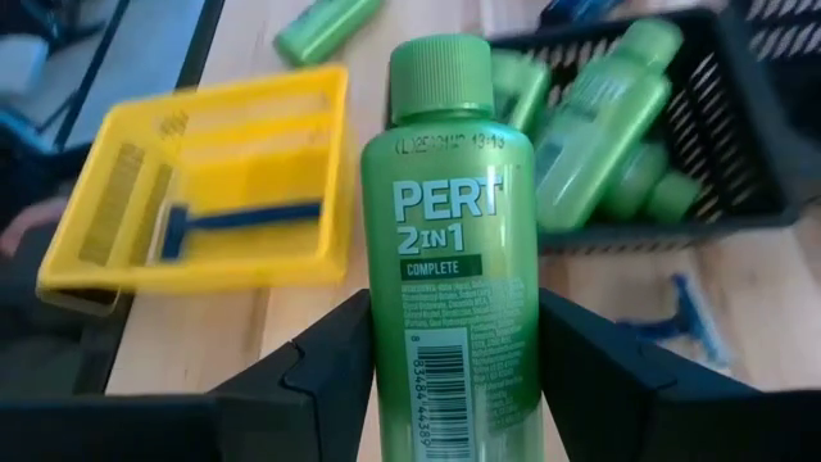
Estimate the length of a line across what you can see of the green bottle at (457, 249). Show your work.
Actual size ≈ 3.4 cm
Edges: (368, 253), (536, 246)
Size in the image = sqrt((536 - 368)^2 + (253 - 246)^2) = 168 px
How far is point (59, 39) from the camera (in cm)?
197.8
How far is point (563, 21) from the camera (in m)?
0.246
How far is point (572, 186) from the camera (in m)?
0.175
